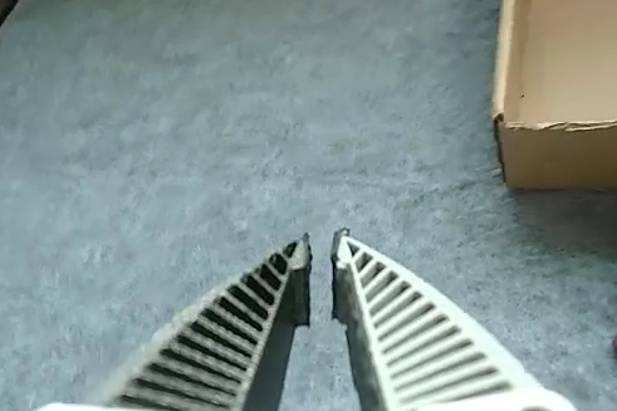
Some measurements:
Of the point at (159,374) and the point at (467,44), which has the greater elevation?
the point at (159,374)

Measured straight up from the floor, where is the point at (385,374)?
around 5.4 inches

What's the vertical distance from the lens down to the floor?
around 8.9 inches

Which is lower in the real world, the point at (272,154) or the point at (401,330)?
the point at (272,154)

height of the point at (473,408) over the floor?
around 5.6 inches

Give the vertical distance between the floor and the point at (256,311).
around 5.2 inches

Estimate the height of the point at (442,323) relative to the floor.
around 5.1 inches

